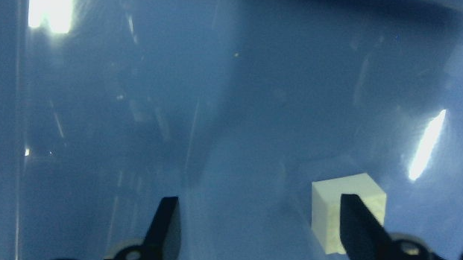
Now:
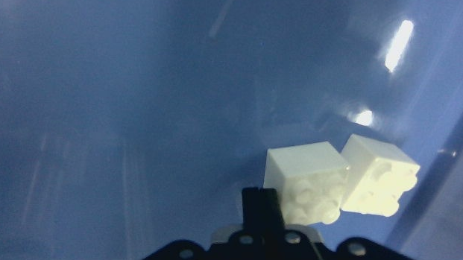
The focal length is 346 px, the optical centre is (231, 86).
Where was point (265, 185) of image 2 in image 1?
[312, 214]
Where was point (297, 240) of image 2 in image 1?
on the gripper
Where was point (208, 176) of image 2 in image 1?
[265, 205]
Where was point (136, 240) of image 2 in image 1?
out of view
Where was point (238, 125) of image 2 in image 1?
[288, 164]
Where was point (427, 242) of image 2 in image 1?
out of view
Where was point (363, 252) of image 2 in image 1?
on the gripper
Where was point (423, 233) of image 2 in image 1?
out of view
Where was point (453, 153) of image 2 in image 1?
out of view
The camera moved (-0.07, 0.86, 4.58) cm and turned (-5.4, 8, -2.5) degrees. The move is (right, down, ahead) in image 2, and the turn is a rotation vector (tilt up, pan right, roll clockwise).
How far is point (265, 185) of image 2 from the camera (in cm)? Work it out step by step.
Same point in image 1: (312, 214)
Lens distortion: small
Corrected for the turn = (312, 214) rotated by (5.4, -8, 2.5) degrees = (256, 178)
Parallax in x = 256 − 265 = -9 px, too small to triangulate
Depth ≈ 16.5 cm
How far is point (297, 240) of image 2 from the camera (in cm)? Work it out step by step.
Same point in image 1: it moves with the camera, so can't triangulate
Depth ≈ 11.1 cm
